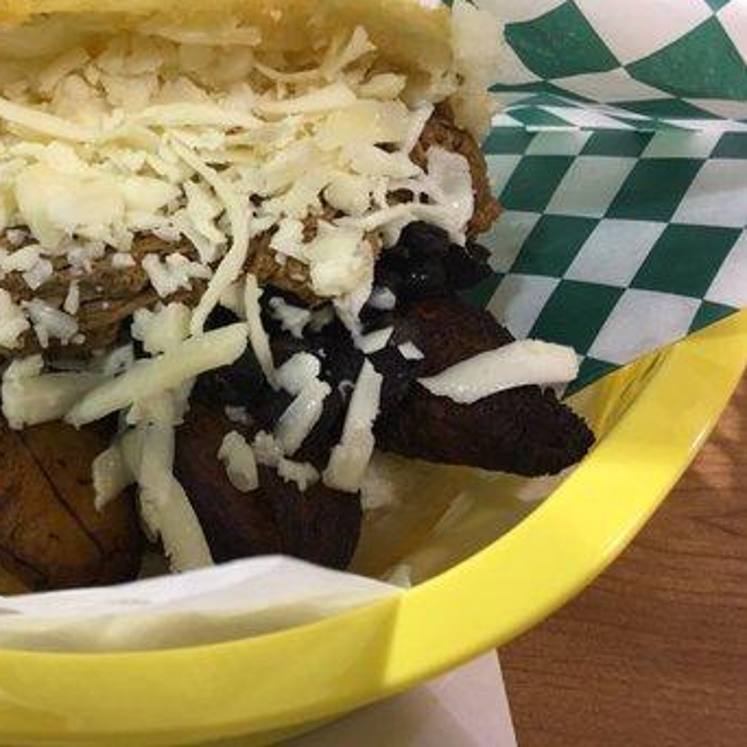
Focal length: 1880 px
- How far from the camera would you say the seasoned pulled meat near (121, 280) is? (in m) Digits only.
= 0.291
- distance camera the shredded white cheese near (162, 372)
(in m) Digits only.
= 0.287
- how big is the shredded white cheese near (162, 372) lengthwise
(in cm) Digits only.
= 3.1
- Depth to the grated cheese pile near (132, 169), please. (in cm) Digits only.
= 29.9
